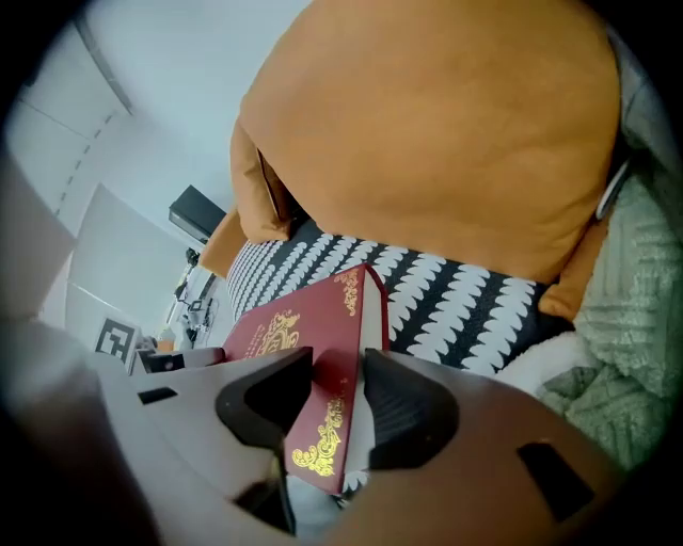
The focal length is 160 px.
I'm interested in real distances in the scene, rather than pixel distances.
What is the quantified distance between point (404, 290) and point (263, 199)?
1.545ft

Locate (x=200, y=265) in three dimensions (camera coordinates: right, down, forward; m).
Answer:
(-0.800, -0.032, 0.734)

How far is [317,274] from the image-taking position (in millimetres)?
359

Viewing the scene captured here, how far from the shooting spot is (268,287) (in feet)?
1.452

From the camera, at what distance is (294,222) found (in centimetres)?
51.4

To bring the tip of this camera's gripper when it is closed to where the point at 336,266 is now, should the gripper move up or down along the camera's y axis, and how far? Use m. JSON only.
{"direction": "up", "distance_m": 0.063}

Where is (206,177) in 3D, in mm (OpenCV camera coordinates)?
(-1841, -1268, 1615)

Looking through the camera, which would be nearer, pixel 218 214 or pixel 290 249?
pixel 290 249

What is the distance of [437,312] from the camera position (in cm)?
19.5

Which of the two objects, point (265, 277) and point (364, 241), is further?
point (265, 277)

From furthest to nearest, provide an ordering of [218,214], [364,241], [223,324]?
[218,214] → [223,324] → [364,241]

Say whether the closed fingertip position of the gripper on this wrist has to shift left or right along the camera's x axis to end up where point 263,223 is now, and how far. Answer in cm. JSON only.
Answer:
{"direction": "left", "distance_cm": 24.4}

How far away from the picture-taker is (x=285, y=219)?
0.486m

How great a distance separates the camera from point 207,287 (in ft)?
7.391

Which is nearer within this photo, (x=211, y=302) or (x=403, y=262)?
(x=403, y=262)

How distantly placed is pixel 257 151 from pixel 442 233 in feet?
1.807

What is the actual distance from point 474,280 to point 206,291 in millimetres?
3252

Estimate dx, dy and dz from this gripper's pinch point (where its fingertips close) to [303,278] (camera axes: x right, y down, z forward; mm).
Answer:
(-85, -34, 271)

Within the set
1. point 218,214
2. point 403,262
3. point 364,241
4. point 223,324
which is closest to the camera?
point 403,262

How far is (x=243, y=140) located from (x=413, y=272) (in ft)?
2.076

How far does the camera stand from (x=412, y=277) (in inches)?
9.43

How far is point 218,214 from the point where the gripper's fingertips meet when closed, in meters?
2.285

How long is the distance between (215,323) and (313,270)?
1.907 meters

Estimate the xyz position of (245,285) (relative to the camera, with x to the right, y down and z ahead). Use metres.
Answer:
(-0.354, 0.054, 0.541)

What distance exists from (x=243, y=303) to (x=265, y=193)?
0.368m

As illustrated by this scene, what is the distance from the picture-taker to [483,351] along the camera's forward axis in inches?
5.60

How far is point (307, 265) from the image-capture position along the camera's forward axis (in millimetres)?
393
